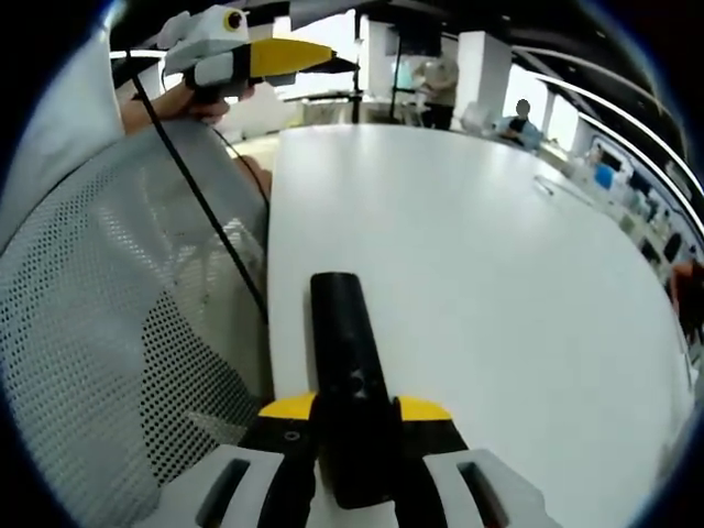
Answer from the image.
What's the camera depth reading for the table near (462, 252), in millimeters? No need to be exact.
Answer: 212 mm.
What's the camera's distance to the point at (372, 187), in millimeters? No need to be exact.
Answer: 292 mm.
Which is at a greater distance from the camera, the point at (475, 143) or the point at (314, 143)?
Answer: The point at (475, 143).
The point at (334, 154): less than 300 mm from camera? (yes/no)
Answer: No.
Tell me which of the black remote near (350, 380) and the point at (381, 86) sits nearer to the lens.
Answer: The black remote near (350, 380).
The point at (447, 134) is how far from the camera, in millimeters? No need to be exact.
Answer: 632 mm.
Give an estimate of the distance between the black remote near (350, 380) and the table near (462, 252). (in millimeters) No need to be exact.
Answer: 171 mm.
